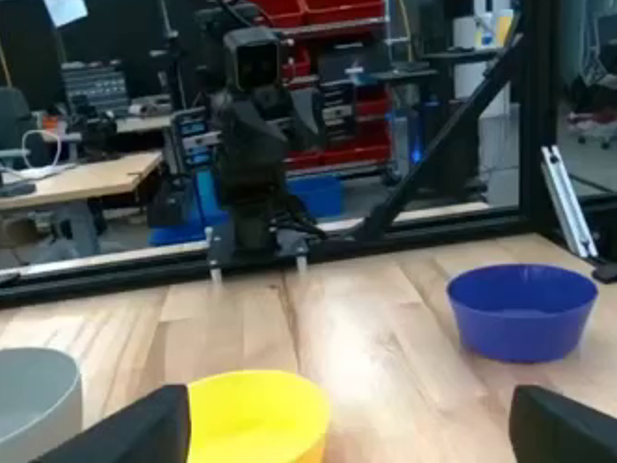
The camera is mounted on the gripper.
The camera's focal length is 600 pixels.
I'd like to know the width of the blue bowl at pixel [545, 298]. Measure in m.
~0.101 meters

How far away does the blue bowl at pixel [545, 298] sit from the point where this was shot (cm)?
~52.1 centimeters

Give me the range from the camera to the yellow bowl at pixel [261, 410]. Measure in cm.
~41.4 centimeters

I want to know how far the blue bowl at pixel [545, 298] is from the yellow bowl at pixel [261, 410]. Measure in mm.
~274 millimeters

